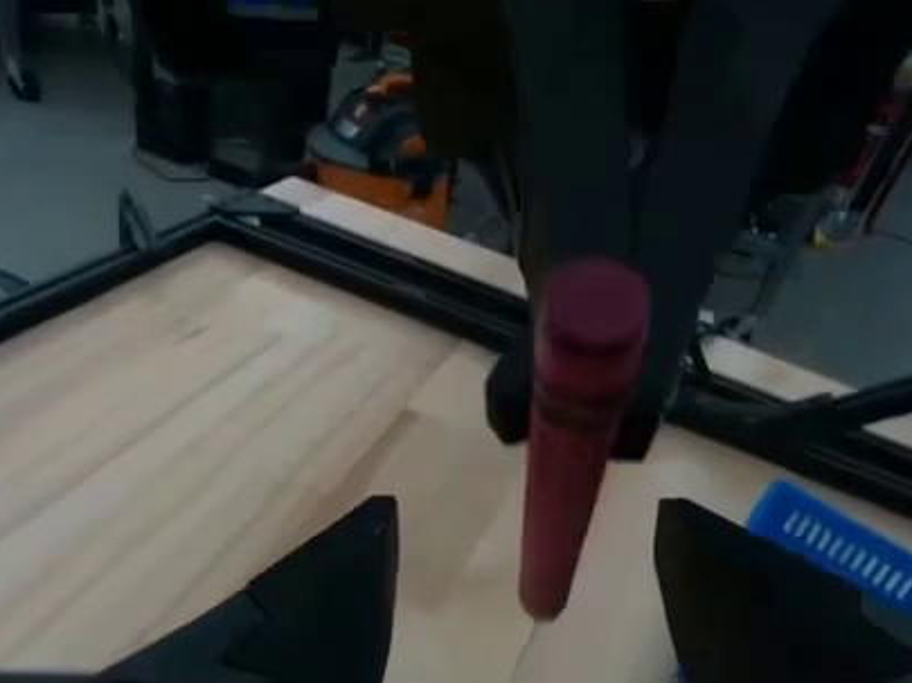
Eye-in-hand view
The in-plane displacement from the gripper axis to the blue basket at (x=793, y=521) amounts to 18.9 cm to the right and 16.2 cm down.
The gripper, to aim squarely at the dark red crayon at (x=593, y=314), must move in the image up.
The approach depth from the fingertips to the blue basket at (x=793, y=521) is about 29.9 cm.
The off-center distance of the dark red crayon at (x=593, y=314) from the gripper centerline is 0.2 cm to the right.
